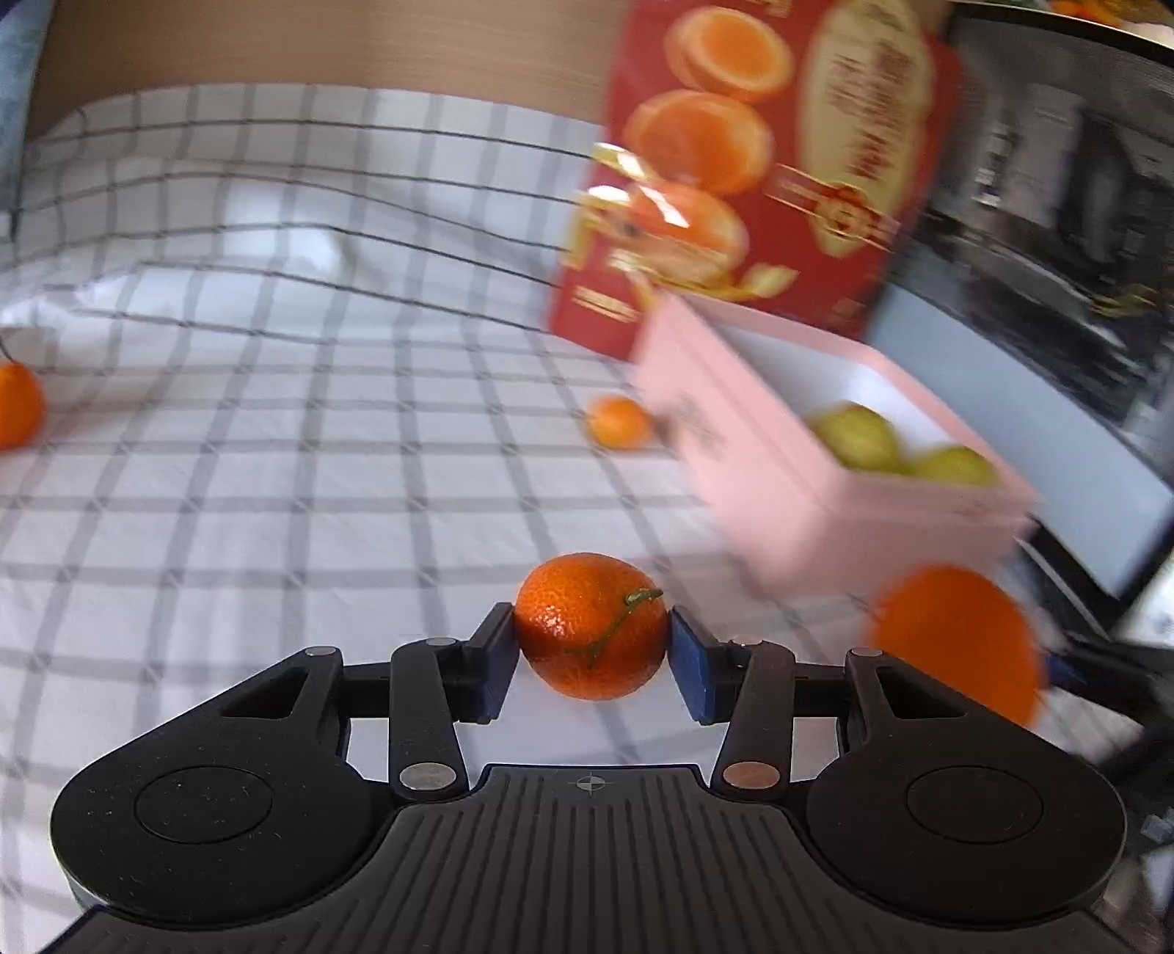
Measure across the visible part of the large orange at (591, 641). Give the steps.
Actual size ≈ 3.7 cm
Edges: (591, 553), (591, 699)
Size in the image = 699 − 553 = 146 px
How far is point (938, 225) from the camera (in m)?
0.395
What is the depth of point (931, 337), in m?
0.376
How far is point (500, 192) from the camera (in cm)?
36.6
